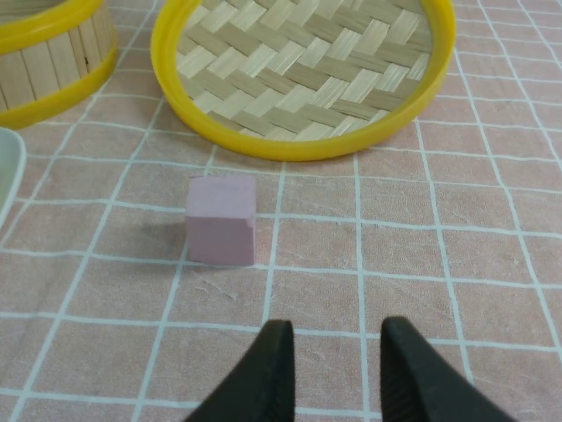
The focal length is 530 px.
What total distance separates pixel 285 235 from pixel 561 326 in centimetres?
15.1

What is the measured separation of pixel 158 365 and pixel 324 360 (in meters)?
0.074

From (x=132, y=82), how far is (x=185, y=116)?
78mm

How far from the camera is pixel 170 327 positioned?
254 millimetres

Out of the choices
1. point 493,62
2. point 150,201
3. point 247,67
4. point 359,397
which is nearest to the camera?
point 359,397

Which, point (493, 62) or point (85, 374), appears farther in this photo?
point (493, 62)

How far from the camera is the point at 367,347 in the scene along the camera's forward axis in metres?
0.247

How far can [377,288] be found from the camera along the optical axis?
0.897 feet

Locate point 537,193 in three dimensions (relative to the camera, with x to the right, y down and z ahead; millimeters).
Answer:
(165, -11, 333)

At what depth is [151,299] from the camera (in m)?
0.267

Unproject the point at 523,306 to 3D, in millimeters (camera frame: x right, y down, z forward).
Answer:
(125, 49, 266)

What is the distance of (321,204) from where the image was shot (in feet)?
1.057

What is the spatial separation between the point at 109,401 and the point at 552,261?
0.238 m

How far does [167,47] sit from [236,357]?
0.274 m

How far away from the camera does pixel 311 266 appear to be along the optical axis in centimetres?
28.4

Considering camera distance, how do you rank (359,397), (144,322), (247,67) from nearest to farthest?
(359,397) → (144,322) → (247,67)

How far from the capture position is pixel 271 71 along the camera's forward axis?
0.413 metres

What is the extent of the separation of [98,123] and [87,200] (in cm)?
8.2

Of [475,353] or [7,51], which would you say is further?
[7,51]

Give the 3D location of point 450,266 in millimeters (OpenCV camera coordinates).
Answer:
(93, 30, 285)

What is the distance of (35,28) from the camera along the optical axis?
0.348 m

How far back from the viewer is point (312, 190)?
13.05 inches
